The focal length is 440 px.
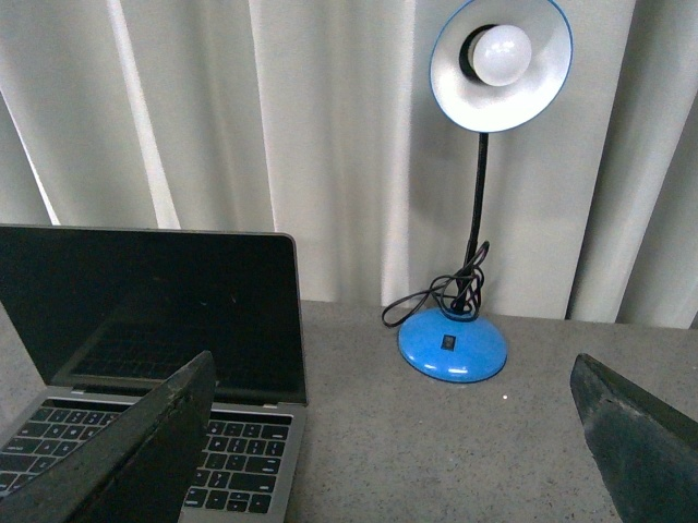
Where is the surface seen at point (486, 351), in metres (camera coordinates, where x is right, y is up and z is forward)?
(0.169, -0.104, 0.535)

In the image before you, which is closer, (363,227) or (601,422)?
(601,422)

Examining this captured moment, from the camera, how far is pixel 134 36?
491 mm

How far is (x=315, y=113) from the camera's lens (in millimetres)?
534

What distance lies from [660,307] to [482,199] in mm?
326

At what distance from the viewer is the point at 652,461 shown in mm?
75

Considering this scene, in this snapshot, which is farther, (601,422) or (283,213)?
(283,213)

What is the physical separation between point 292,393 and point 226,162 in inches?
13.49

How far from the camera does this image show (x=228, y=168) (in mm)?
624

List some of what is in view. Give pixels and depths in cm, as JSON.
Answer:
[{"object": "blue-based desk lamp", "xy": [452, 349], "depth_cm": 52.9}]

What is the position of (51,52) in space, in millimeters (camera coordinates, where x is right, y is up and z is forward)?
(-378, 272, 545)

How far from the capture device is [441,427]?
459mm

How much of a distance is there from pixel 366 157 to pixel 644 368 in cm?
44.4

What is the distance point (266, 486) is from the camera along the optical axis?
1.278ft

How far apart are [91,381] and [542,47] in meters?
0.57

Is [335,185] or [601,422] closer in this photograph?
[601,422]

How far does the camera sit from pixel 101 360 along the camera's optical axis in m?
0.47

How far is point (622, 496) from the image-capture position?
83mm
